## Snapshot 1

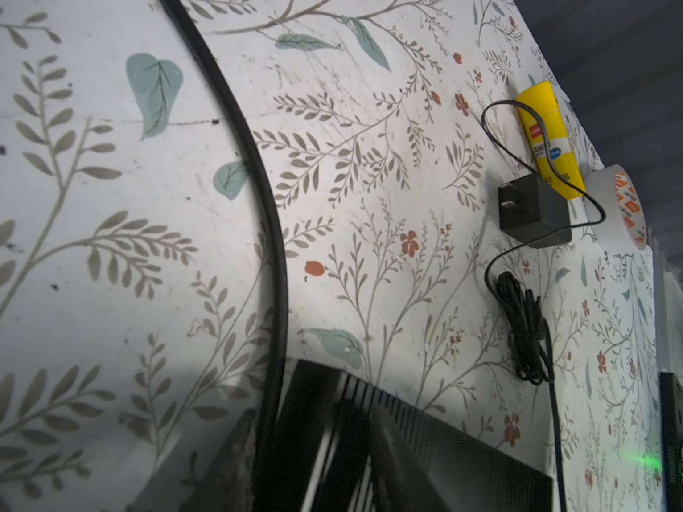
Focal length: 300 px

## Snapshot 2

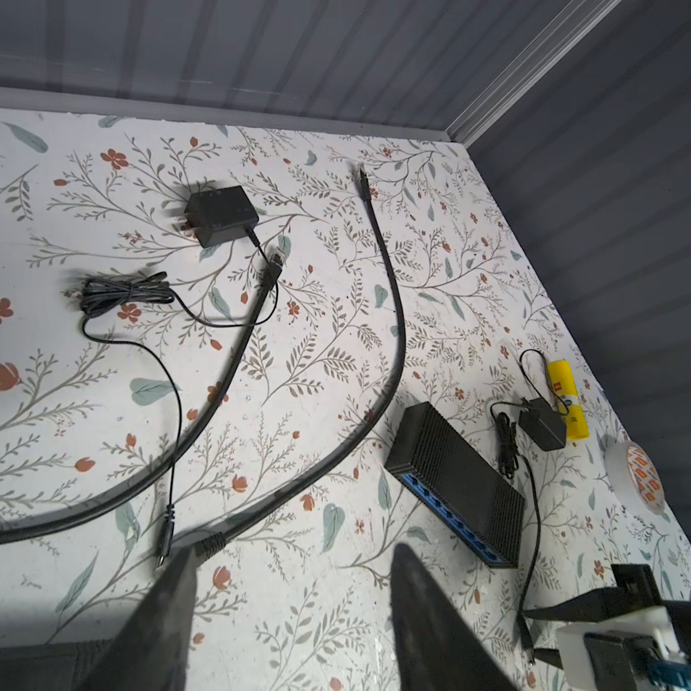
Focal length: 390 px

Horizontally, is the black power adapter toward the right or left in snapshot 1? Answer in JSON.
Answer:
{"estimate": "right"}
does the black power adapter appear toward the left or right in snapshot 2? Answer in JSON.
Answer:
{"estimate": "left"}
